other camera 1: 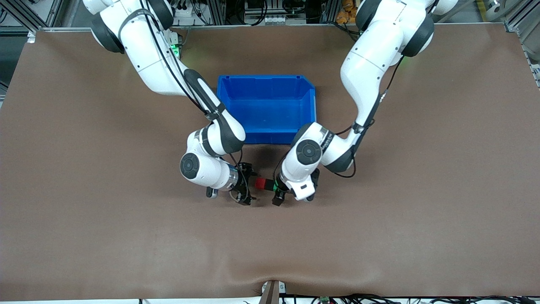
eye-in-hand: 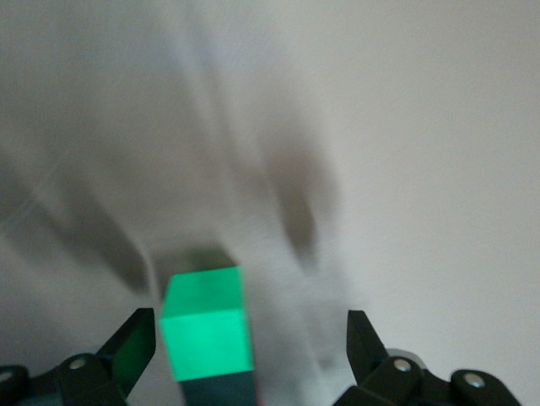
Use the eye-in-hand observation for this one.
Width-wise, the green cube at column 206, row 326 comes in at 3.4 cm.
